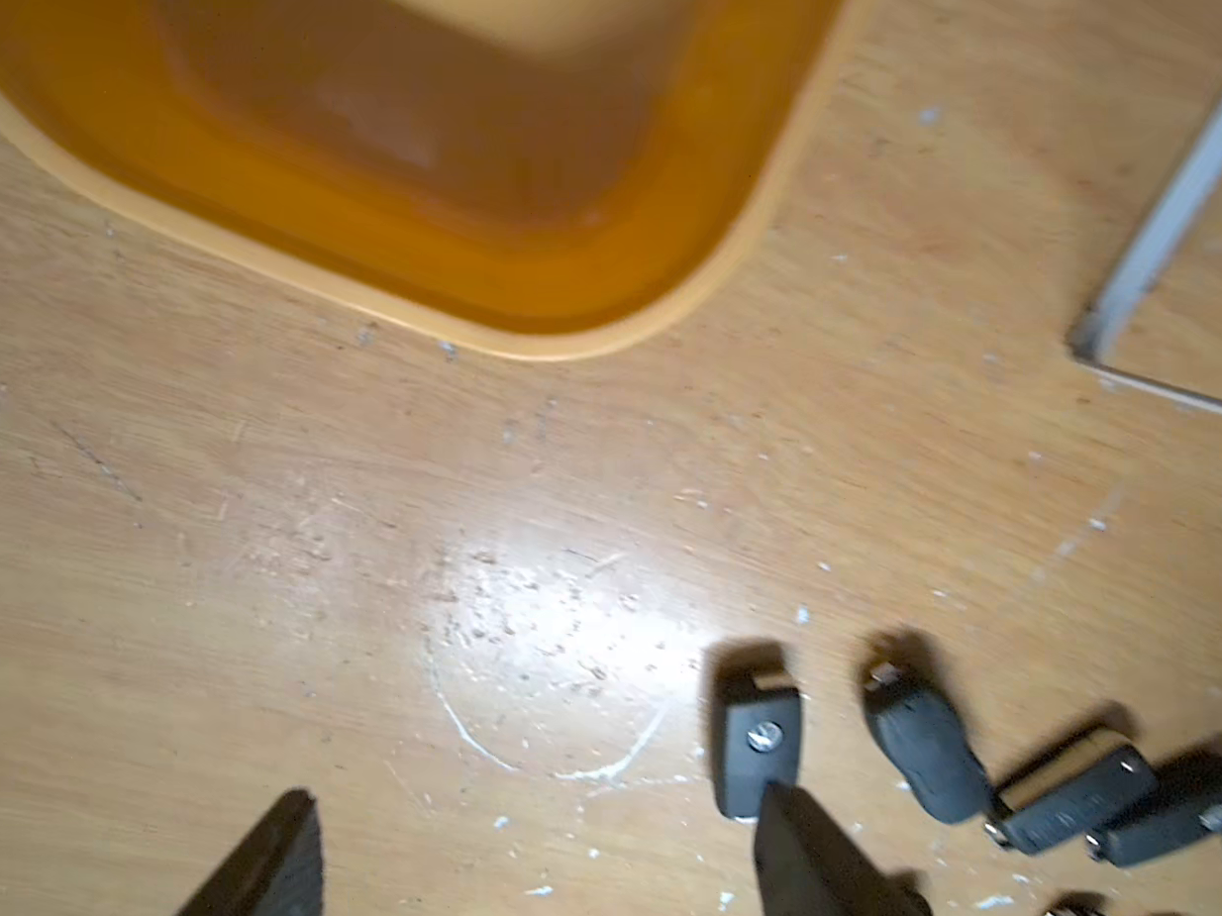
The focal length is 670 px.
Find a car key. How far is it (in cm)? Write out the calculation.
Location: (912, 718)
Endpoints: (893, 763), (959, 717)
Size in the image = √((959 − 893)² + (763 − 717)²) = 80 px
Actual size ≈ 3.1 cm
Depth = focal length × actual size / size in the image = 670 × 3.1 / 80 = 26.0 cm
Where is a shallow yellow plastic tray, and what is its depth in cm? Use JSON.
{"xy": [443, 74], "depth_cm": 18.1}
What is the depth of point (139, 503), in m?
0.219
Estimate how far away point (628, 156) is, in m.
0.193
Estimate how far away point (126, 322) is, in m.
0.198
